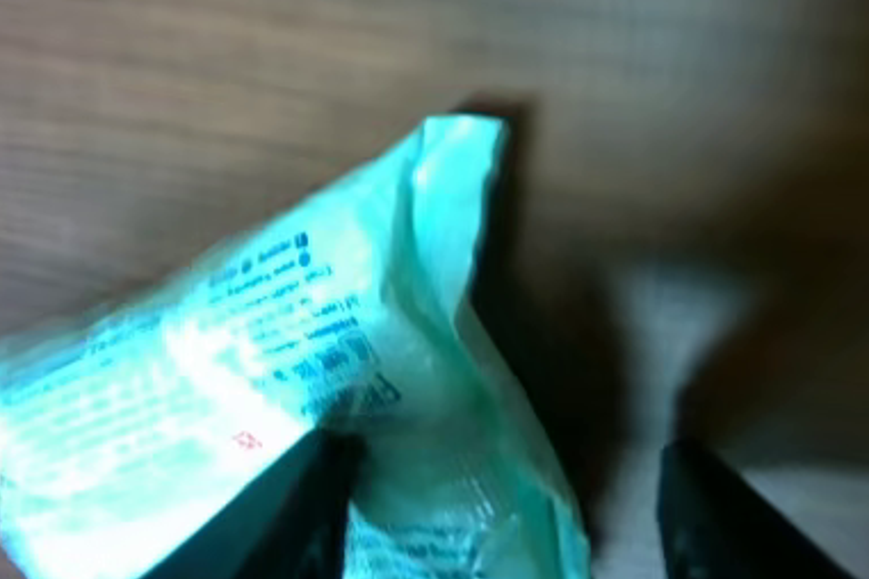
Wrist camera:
Prompt: Camera view: the pale green packet located at [119, 416] left or right of the gripper?
a) left b) right
Response: a

Prompt: Does the TCP fall short of the pale green packet located at [119, 416] after 0.027 meters along its heading?
a) Yes b) No
Response: b

